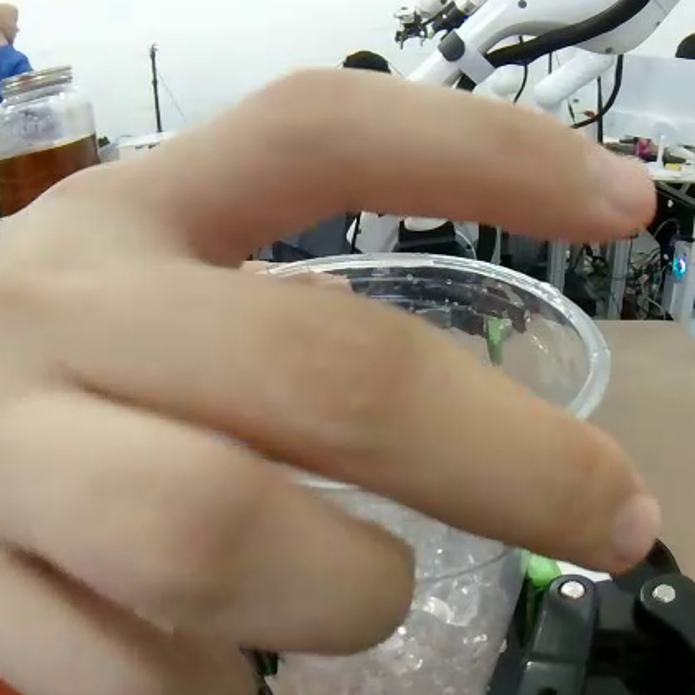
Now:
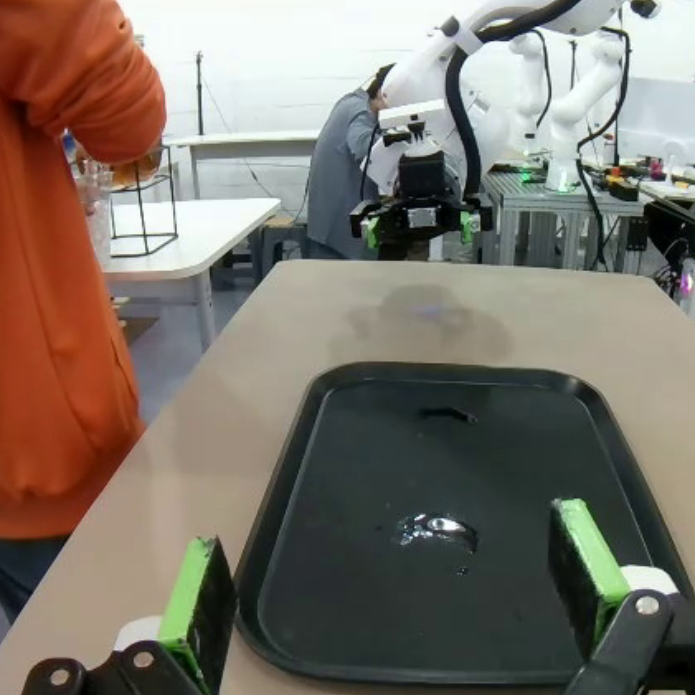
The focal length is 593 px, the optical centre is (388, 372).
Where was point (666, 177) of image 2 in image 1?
[656, 159]
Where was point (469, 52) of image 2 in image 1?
[477, 80]
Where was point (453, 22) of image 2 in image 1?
[456, 41]
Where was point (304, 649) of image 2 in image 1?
out of view
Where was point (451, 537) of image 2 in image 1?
out of view
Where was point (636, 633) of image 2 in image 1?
on the gripper
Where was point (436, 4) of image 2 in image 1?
out of view
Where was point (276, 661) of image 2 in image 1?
out of view
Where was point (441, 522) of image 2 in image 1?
out of view
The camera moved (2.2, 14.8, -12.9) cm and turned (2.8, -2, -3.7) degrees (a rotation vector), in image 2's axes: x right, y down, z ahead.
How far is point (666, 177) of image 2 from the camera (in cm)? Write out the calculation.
In image 1: (656, 159)
Lens distortion: too large to triangulate
Estimated depth ~ 233.8 cm
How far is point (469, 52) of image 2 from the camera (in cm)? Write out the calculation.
In image 1: (477, 80)
Lens distortion: too large to triangulate
Estimated depth ~ 67.5 cm
